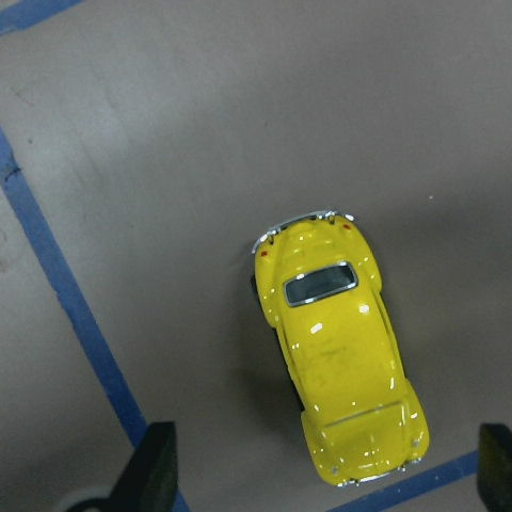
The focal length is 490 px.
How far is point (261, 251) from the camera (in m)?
0.188
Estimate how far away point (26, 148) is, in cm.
19.7
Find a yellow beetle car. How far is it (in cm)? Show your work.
Pixel: (316, 282)
Endpoints: (286, 365), (391, 329)
Size in pixels = √((391 - 286)² + (365 - 329)²) = 111 px
Actual size ≈ 4.1 cm
Depth = focal length × actual size / size in pixels = 490 × 4.1 / 111 = 18.1 cm
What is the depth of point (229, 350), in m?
0.210
